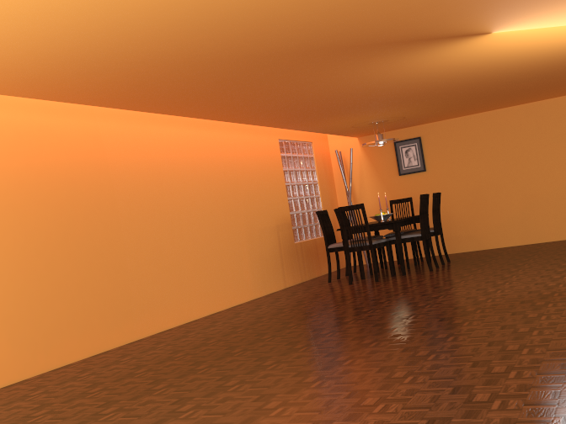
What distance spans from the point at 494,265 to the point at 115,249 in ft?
12.3

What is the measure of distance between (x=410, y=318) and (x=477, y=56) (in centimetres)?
205

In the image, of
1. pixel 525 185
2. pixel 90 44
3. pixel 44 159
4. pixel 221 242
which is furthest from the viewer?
pixel 525 185

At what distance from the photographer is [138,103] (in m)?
5.22

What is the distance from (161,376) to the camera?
407cm

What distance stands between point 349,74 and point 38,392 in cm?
301

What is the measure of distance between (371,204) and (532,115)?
2.32 m

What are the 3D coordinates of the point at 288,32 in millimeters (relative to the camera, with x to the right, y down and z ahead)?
(28, -944, 3927)

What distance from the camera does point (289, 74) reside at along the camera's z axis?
16.6ft

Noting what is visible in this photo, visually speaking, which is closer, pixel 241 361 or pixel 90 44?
pixel 90 44

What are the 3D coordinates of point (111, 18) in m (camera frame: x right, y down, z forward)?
(-0.74, -0.83, 3.19)

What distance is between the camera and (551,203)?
9.20 meters

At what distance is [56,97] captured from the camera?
457cm

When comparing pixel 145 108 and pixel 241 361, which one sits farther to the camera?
pixel 145 108

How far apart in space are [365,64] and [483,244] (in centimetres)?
504

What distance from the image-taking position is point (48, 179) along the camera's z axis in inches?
202

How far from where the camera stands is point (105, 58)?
3839 millimetres

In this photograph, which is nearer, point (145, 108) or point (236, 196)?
point (145, 108)

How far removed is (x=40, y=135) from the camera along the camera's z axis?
5122 mm

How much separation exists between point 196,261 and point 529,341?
373 centimetres

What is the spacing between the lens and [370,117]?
8.13m

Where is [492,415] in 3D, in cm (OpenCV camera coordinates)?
(69, 67, 248)

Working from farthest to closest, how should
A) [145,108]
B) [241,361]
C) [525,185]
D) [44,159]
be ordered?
[525,185], [145,108], [44,159], [241,361]
